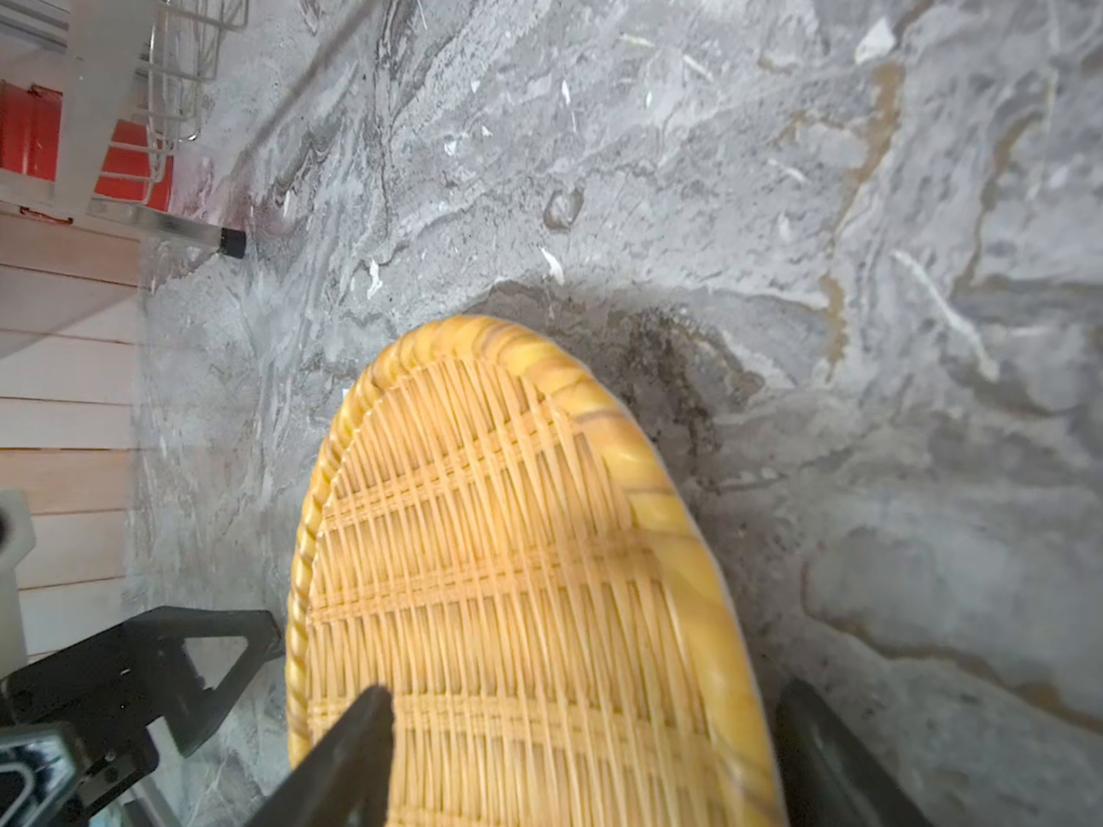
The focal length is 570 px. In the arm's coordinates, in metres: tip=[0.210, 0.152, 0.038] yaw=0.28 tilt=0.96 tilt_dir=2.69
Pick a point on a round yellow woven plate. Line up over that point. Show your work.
Round yellow woven plate: pixel (540, 562)
Spot straight below the gripper: (576, 717)
Gap right in the picture ≈ -0.027 m
Gap up in the picture ≈ 0.018 m
Picture right, in the arm's axes = (cos(yaw), sin(yaw)) = (cos(0.28), sin(0.28)) = (0.961, 0.276)
Picture up, in the arm's axes = (-sin(yaw), cos(yaw)) = (-0.276, 0.961)
Move = gap right · picture right + gap up · picture up = -0.027 · (0.961, 0.276) + 0.018 · (-0.276, 0.961) = (-0.031, 0.010) m
Target = tip + move = (0.210, 0.152) + (-0.031, 0.010) = (0.179, 0.162) m
Distance to move = √((-0.031)² + 0.010²) = 0.033 m
Lined up already (within 0.02 m)? 0.033 ≥ 0.02, so no
